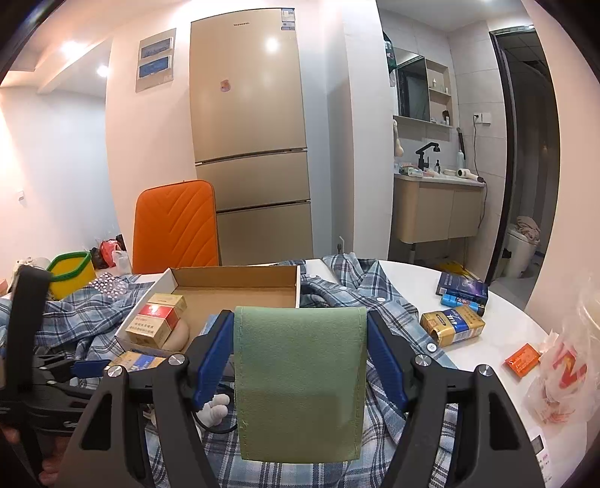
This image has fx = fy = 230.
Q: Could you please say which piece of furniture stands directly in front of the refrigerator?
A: An orange chair
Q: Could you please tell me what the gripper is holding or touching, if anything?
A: The gripper is holding a green, cloth-like item between its jaws.
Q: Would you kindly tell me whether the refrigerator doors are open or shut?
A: Shut
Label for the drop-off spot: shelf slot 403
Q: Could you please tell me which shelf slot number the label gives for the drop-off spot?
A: Slot 403
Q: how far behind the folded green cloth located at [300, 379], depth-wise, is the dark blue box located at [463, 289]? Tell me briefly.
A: 212 mm.
